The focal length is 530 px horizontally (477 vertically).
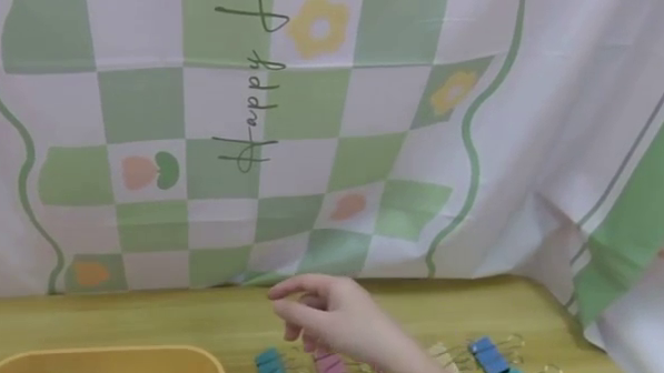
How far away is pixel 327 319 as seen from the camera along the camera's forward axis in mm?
412

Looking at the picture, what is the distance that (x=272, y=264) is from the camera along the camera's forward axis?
73.0 centimetres

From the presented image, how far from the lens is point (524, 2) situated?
0.589 metres

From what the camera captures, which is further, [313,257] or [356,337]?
[313,257]

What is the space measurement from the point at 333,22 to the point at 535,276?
53.4 centimetres

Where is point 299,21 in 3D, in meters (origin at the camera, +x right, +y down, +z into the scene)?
(-0.031, -0.170, 0.506)

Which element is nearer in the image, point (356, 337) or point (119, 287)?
point (356, 337)

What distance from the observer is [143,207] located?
23.31 inches

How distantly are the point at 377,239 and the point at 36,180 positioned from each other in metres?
0.424

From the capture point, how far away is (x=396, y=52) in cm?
55.6

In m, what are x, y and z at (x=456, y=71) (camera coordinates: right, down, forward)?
(0.129, -0.135, 0.611)

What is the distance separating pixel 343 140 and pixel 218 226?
188 mm

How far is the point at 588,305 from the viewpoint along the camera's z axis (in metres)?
0.716

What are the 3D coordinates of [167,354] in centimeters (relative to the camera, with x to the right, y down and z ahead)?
(-18.4, 21.2, 56.9)

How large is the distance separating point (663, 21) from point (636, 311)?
368 mm

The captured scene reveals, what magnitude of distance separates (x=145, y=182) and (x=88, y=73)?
0.487 feet

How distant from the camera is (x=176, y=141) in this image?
564mm

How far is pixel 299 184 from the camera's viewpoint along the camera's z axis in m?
0.635

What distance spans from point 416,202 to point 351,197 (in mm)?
80

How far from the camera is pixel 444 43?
0.571m
